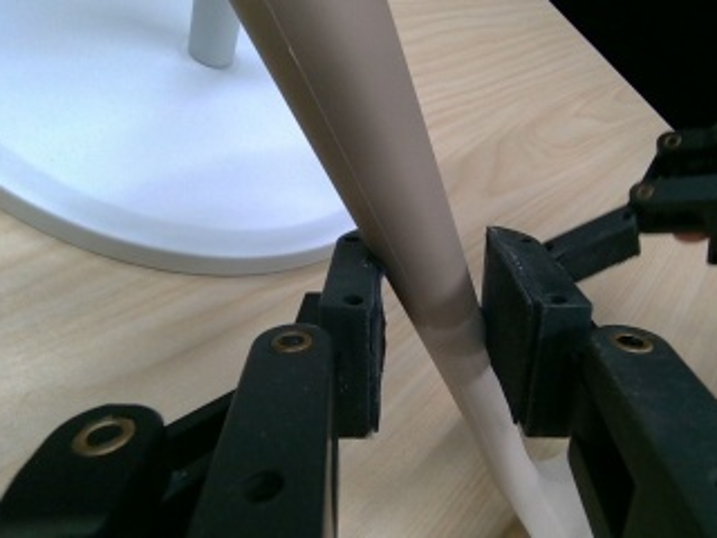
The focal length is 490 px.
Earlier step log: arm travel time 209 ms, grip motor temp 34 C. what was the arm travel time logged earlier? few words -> 209 ms
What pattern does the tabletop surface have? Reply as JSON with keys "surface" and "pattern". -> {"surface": "tabletop", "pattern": "wood grain"}
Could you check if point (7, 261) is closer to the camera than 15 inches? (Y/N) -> Y
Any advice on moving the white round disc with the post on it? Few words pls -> Keep it level, lift with support underneath
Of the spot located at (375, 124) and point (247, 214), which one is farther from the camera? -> point (247, 214)
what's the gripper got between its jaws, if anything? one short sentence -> The gripper's jaws are around a smooth beige tube.
